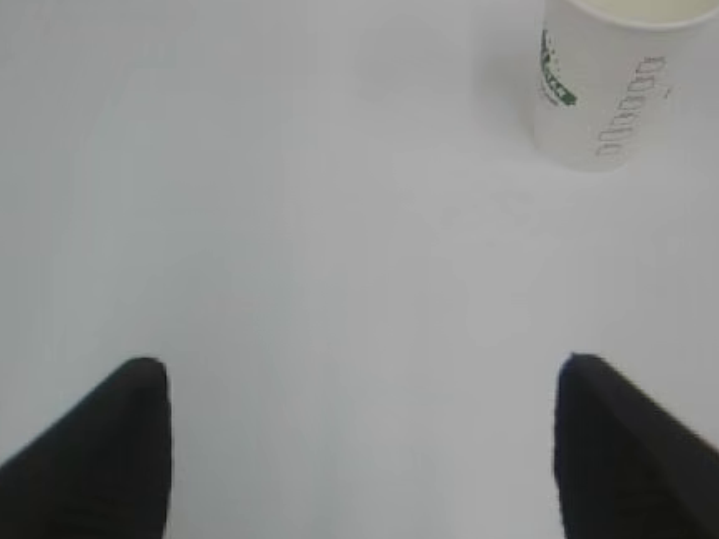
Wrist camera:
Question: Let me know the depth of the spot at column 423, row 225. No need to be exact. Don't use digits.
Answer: four hundred thirty-four millimetres

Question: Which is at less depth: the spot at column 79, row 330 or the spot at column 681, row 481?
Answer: the spot at column 681, row 481

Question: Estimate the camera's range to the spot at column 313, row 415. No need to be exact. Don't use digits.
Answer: three hundred seventy-eight millimetres

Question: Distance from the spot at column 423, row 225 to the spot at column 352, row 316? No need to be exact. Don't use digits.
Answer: sixty-seven millimetres

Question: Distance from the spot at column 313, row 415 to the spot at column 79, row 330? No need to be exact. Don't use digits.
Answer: one hundred twenty-three millimetres

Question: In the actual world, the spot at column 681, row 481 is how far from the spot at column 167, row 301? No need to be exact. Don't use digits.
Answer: three hundred forty-eight millimetres

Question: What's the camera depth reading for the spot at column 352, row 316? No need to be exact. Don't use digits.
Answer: four hundred five millimetres

